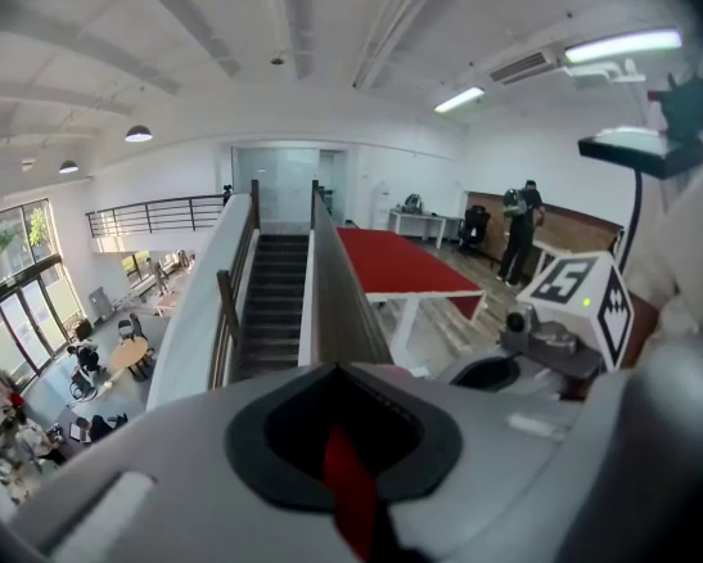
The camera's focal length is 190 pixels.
- how about point (225, 264), is it farther than 330 centimeters from the camera
- No.
- how about point (262, 356), is it farther than 200 centimeters from the camera
- Yes.
- how about point (435, 350), is it farther than 200 centimeters from the camera
- No.
- how about point (175, 210), is it farther than 100 centimeters from the camera
- Yes.
- how about point (221, 352), is it farther than 100 centimeters from the camera
- Yes.
- how about point (293, 323), is it farther than 130 centimeters from the camera
- Yes.
